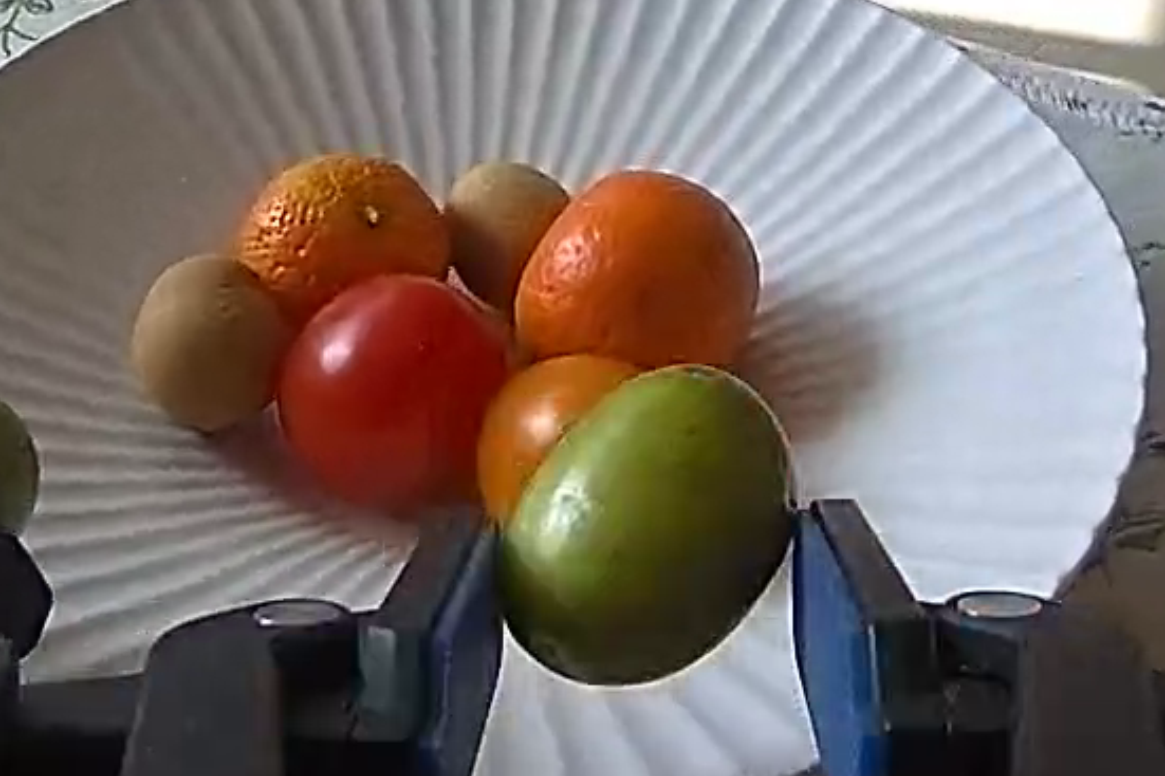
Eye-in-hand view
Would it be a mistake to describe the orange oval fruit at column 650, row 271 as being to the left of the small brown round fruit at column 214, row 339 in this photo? Yes.
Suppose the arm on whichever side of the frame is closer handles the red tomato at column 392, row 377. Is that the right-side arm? No.
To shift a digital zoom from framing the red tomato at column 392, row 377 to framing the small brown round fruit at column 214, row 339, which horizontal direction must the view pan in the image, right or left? Left.
